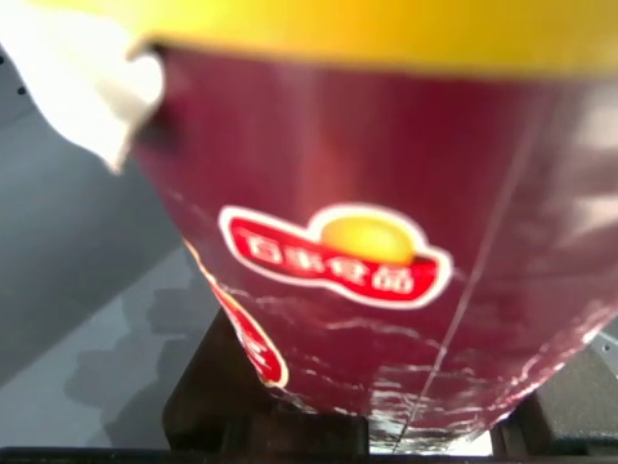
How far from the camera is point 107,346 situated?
22.8 cm

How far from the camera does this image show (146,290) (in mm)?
244

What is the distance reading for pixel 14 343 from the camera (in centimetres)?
22.6

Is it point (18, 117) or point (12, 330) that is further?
point (18, 117)

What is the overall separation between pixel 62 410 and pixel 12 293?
7.2 cm

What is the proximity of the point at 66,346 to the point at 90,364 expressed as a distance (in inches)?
0.67

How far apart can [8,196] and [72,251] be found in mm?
57

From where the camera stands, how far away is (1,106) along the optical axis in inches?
11.29

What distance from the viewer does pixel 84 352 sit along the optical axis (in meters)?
0.225

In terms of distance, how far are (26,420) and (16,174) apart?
149 mm

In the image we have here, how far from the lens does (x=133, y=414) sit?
212mm

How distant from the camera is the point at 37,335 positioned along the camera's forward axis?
0.751ft

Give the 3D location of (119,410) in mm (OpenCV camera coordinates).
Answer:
(-92, 88, 213)

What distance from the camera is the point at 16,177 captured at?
275 mm

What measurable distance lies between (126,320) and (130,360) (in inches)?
0.87

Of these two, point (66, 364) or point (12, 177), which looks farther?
point (12, 177)

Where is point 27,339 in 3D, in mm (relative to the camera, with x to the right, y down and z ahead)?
(-144, 56, 228)

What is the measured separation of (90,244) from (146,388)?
93mm

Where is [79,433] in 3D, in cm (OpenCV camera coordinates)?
(-10.8, 9.6, 20.7)

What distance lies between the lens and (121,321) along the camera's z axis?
0.235 meters
